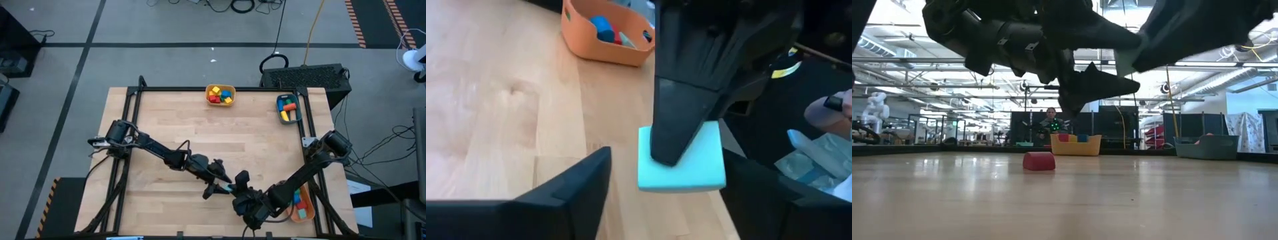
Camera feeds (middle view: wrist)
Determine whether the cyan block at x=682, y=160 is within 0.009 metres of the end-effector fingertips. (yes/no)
No
